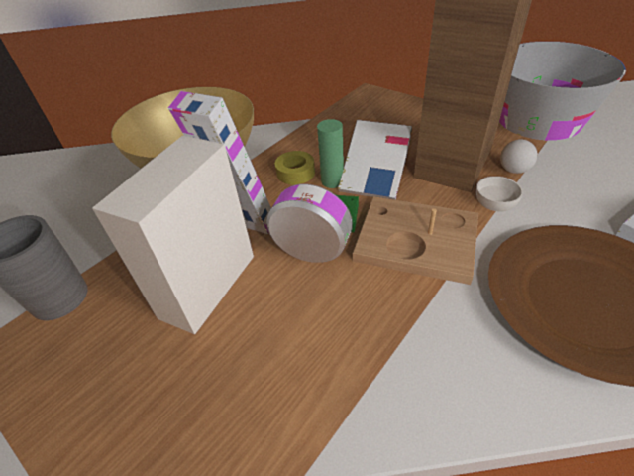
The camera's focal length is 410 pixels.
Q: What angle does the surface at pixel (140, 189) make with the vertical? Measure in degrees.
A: 90
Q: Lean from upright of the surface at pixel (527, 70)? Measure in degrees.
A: 14
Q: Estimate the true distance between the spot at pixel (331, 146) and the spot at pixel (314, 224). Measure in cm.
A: 14
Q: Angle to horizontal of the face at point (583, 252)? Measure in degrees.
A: 23
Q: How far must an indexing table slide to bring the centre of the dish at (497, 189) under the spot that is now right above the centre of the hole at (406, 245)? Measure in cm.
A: 15
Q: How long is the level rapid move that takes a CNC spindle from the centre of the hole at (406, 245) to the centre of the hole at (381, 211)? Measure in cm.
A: 6
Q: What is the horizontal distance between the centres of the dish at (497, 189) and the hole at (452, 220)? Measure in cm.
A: 8
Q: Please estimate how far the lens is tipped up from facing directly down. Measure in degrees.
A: 45
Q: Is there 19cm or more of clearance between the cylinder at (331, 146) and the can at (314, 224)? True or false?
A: False
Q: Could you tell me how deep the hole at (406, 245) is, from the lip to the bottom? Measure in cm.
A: 1
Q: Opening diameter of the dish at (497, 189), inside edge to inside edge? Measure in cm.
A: 5
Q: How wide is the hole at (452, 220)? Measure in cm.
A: 3
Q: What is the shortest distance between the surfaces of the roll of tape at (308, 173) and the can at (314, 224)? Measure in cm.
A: 10
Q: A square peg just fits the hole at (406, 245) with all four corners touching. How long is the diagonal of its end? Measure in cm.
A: 4
